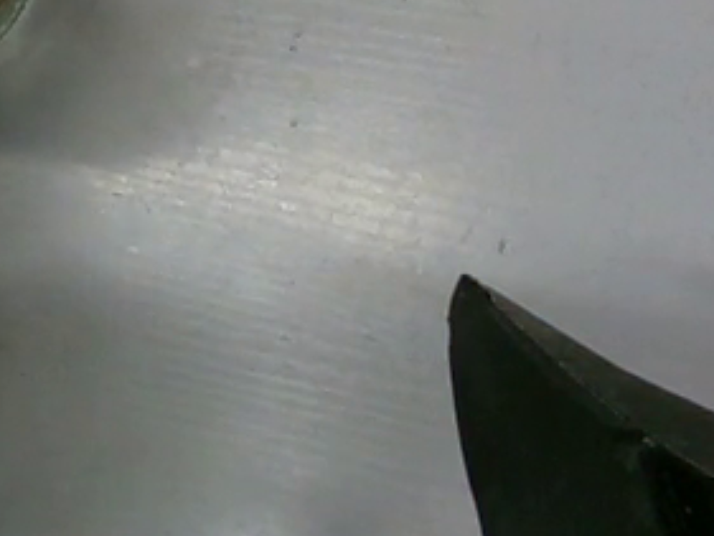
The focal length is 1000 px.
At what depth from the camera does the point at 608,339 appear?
22.9 centimetres

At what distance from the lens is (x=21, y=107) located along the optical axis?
274mm

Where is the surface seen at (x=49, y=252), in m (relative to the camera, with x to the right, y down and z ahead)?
(-0.084, -0.004, 0.265)

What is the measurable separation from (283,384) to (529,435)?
134 mm

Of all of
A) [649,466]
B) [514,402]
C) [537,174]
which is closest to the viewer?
[649,466]

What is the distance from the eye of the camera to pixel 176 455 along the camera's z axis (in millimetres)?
248

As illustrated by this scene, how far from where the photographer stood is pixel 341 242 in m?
0.25

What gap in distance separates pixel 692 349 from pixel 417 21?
99 mm

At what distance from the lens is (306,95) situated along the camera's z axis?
0.25m

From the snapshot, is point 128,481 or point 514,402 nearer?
point 514,402

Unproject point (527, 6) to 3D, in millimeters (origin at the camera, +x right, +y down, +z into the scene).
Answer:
(41, -63, 244)

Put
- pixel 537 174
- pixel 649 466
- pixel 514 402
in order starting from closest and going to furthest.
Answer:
pixel 649 466
pixel 514 402
pixel 537 174

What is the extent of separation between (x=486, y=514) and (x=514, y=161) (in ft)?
0.39

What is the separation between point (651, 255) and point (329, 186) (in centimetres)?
7.5

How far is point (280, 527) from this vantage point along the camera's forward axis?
9.42 inches

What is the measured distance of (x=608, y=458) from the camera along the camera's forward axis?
9.3 cm

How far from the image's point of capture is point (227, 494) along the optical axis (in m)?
0.24

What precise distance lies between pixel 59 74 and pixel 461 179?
0.12 metres

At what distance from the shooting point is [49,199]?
0.878ft

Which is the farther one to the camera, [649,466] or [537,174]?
[537,174]

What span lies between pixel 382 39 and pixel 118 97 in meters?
0.07

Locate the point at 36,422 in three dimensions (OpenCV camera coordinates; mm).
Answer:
(-84, 41, 258)
